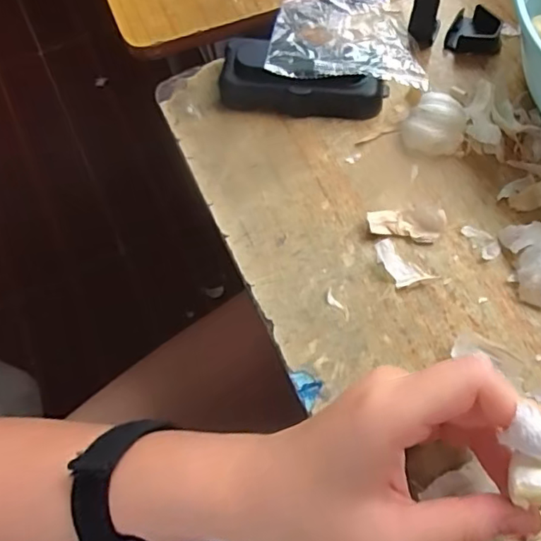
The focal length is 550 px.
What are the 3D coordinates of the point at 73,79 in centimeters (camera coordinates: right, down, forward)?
(-35.8, -36.8, 109.6)

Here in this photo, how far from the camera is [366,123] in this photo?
1.082ft

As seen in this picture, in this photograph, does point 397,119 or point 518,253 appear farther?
point 397,119

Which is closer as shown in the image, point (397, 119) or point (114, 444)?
point (114, 444)

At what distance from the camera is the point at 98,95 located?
3.634ft

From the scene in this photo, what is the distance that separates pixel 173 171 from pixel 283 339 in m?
0.934

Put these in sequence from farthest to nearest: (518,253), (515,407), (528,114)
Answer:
1. (528,114)
2. (518,253)
3. (515,407)

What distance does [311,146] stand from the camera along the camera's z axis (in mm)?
328

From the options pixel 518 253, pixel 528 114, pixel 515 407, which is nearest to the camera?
pixel 515 407

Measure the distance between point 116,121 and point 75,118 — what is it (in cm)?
7.1

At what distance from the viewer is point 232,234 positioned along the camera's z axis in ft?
1.030

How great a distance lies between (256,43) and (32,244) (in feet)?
3.019

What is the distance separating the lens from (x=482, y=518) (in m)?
0.201

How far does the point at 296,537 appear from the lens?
0.216m

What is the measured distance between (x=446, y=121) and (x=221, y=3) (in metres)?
0.169

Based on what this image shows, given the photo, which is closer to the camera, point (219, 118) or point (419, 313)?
point (419, 313)

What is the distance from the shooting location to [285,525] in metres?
0.215

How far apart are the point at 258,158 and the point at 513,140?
6.16 inches

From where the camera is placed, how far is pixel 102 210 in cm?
117.2

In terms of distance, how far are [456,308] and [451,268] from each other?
0.075ft

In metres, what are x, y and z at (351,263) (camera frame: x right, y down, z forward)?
(0.046, -0.005, 0.300)

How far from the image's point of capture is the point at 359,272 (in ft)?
0.977

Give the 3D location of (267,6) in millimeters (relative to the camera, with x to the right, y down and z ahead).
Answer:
(-2, -176, 350)
